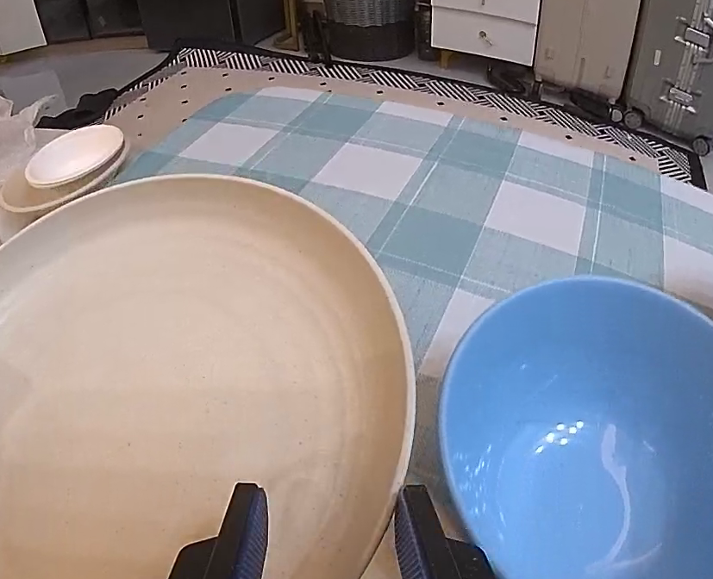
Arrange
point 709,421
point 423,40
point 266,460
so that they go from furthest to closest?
1. point 423,40
2. point 709,421
3. point 266,460

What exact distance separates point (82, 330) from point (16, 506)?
6.9 cm

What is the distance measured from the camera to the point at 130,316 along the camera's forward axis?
0.179 meters

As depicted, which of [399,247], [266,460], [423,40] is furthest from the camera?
[423,40]

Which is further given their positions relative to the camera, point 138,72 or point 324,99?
point 138,72

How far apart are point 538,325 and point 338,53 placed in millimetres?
1800

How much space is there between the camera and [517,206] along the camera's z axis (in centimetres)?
41.9

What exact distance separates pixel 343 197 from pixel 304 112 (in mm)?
169

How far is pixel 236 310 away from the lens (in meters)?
0.173

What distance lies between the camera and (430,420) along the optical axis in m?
0.281

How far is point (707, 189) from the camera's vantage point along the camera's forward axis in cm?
126.7

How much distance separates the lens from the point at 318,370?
15.6 centimetres

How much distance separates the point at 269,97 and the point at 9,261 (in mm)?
446

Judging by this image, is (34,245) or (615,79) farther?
(615,79)

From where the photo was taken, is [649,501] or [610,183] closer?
[649,501]

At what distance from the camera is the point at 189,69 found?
1.835 m

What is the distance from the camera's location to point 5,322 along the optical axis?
0.176m

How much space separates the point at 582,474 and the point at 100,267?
244 millimetres

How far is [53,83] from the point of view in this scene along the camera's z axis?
2.009 m

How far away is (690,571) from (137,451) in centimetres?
22.9

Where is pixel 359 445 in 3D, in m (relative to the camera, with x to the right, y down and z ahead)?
(0.001, 0.042, 0.138)

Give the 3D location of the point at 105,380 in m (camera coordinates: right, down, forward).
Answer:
(-0.088, 0.030, 0.168)

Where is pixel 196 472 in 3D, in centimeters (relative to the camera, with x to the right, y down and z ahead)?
(-4.8, 5.4, 14.6)
